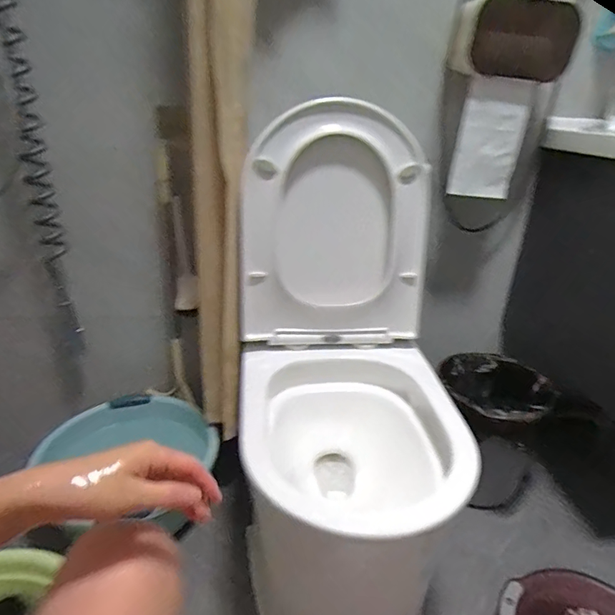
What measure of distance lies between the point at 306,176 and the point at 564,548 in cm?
94.4

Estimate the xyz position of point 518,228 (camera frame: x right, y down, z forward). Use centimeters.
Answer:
(52.3, -19.5, 108.4)

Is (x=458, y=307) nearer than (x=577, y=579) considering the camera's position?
No

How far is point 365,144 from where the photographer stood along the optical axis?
80.9 cm

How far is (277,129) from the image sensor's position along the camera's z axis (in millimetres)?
778

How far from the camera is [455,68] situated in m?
0.840

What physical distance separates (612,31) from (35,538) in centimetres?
145.7

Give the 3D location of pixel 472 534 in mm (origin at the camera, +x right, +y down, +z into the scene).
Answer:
(357, 492, 944)

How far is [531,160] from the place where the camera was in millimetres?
992

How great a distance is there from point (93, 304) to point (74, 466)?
0.865m

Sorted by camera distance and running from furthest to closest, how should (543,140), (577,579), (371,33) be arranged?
1. (543,140)
2. (371,33)
3. (577,579)

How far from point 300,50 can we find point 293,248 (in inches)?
15.17

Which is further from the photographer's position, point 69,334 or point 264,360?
point 69,334

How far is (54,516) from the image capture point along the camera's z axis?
1.135 feet

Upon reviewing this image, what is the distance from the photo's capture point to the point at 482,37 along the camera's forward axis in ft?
2.590

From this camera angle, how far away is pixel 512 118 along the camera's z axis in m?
0.878

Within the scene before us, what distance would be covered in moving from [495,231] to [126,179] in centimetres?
96.2

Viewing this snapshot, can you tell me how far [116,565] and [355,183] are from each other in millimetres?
671

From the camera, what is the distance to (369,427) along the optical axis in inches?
34.42

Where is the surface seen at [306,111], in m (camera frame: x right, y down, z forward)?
(-0.002, -0.344, 0.780)

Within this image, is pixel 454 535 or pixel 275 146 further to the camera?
pixel 454 535

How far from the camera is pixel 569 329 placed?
1129 mm

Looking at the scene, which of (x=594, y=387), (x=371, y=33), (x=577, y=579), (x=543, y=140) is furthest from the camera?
(x=594, y=387)
